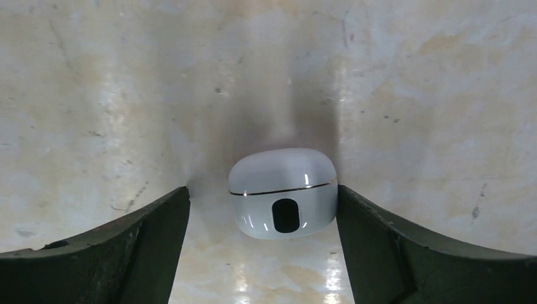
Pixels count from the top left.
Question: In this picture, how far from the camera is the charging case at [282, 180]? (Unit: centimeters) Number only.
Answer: 12.7

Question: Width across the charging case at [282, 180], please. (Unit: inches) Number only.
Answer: 2.1

